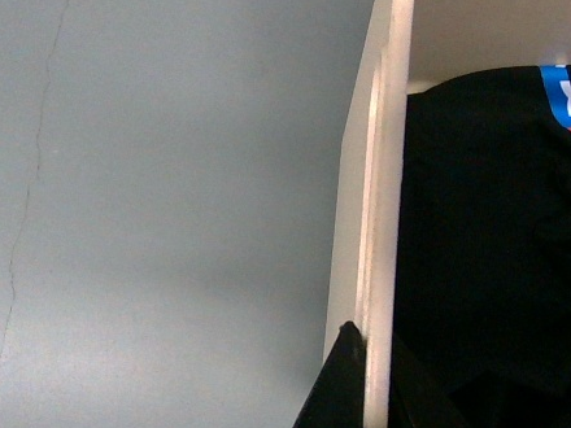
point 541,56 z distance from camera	24.0 cm
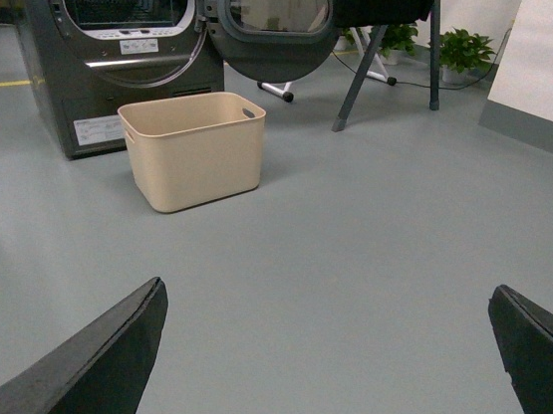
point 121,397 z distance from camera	7.9 cm
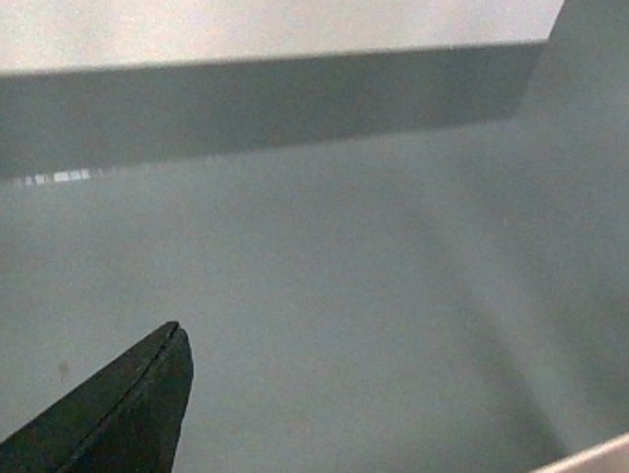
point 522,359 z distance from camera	62.8 cm
